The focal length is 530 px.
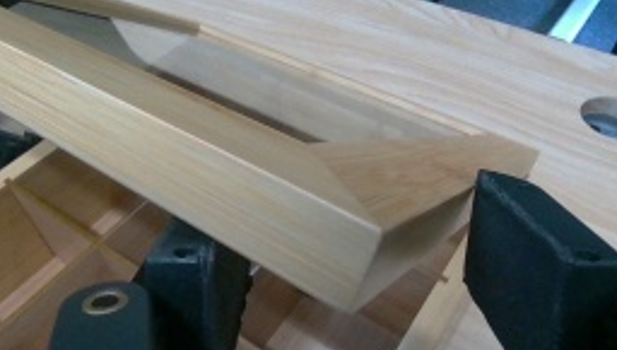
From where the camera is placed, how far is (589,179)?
0.35 metres

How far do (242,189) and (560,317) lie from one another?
50mm

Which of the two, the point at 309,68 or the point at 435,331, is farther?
the point at 309,68

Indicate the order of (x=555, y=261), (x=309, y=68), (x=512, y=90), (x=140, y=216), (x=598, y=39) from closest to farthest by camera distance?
(x=555, y=261)
(x=140, y=216)
(x=309, y=68)
(x=512, y=90)
(x=598, y=39)

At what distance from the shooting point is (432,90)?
0.42 metres

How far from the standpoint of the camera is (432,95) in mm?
420

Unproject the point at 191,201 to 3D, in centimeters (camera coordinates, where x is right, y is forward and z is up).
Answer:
(-1.9, 8.7, -0.4)

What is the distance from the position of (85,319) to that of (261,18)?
0.47m

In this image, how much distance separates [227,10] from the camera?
51.6 cm

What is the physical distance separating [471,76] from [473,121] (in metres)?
0.06

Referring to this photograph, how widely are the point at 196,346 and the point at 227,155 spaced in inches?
1.13

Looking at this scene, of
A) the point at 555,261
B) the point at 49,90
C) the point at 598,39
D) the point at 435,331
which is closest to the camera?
the point at 555,261

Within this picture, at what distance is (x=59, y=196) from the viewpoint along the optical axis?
0.30 m

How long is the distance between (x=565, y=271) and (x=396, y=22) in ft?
1.49

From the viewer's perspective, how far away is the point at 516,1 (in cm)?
163.3

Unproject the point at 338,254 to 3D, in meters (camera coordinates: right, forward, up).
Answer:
(0.004, 0.077, -0.012)

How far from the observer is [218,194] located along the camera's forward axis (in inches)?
3.31

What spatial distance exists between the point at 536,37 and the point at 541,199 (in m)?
0.44

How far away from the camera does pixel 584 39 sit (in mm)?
1488

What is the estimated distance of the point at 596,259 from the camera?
0.07 metres

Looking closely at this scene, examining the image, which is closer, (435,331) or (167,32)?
(435,331)

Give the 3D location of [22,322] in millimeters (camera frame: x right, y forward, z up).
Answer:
(-121, 219, -62)

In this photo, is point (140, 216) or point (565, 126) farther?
point (565, 126)
